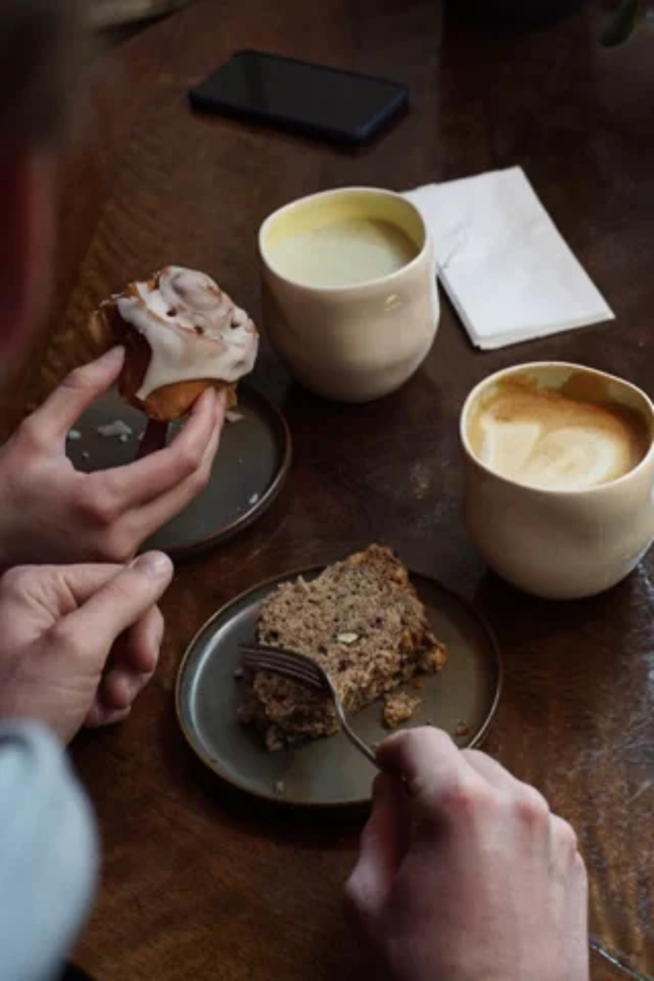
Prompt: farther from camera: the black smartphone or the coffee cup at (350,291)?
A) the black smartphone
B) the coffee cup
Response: A

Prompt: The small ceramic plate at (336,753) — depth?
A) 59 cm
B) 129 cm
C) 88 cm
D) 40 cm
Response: C

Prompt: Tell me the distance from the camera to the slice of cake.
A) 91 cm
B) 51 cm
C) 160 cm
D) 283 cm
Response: A

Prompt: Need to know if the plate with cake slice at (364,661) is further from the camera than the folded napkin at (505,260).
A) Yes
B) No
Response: B

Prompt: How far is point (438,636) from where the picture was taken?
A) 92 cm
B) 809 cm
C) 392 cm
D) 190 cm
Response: A

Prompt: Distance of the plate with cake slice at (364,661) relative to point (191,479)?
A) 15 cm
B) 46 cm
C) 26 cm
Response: A

